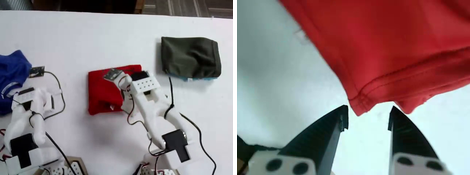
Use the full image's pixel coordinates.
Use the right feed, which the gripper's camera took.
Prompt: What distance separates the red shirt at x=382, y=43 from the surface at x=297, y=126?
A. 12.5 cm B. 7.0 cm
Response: A

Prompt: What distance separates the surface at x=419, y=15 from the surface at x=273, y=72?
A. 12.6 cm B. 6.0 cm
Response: A

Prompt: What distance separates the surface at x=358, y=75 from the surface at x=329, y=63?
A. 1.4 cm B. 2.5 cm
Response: B

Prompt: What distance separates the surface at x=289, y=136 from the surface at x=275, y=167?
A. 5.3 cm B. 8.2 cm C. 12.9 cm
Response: C

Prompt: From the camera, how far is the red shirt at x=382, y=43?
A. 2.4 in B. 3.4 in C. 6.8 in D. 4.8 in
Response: D

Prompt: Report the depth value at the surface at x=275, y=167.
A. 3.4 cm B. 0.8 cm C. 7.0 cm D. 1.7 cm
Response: C

